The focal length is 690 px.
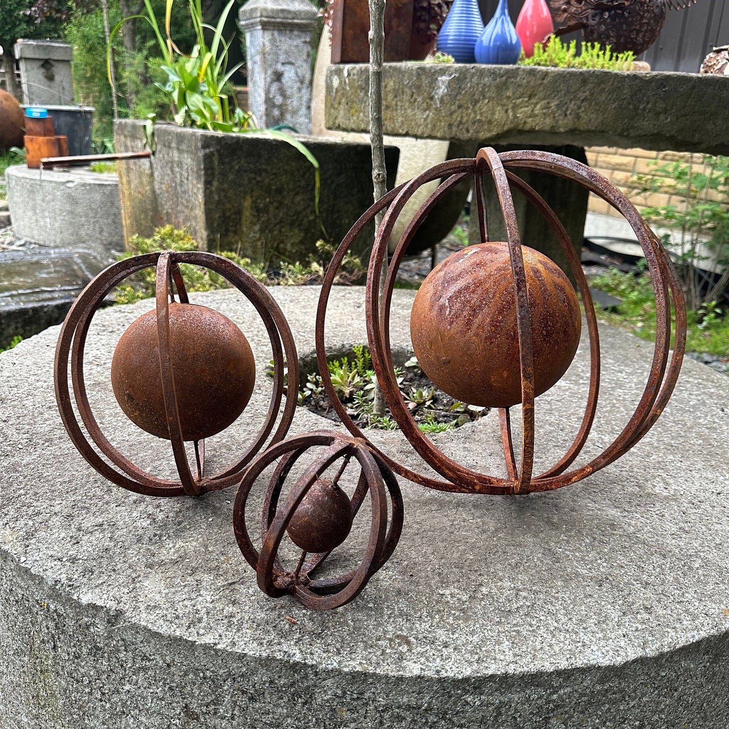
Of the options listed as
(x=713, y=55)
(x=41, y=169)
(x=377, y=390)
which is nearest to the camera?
(x=377, y=390)

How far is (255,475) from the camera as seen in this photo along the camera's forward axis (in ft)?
4.00

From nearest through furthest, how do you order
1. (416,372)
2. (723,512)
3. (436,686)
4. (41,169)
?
(436,686)
(723,512)
(416,372)
(41,169)

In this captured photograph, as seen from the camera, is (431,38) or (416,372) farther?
(431,38)

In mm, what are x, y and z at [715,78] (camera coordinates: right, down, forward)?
(1351, -1098, 2639)

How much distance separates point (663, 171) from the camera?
16.9 ft

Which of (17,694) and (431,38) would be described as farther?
(431,38)

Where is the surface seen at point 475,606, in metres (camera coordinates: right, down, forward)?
(0.20, 0.44, 1.26)

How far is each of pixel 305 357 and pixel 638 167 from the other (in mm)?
4415

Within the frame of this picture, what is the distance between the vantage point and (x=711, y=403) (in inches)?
87.5

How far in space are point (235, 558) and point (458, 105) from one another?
2142 millimetres

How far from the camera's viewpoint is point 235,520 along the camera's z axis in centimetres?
123

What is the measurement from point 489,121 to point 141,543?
7.07 feet

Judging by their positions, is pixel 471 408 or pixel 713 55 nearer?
pixel 471 408

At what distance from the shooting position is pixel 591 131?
8.81 feet

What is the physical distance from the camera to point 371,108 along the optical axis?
1.91 meters

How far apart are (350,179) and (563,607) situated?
3.24 metres

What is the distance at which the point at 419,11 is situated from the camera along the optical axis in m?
4.04

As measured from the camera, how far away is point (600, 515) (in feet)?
5.22

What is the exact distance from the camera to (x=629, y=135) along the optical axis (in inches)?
106

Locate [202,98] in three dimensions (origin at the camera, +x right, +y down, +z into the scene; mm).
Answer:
(-1021, -1675, 4312)

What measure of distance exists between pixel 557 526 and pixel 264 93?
5470mm

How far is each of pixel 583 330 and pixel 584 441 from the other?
1547 millimetres
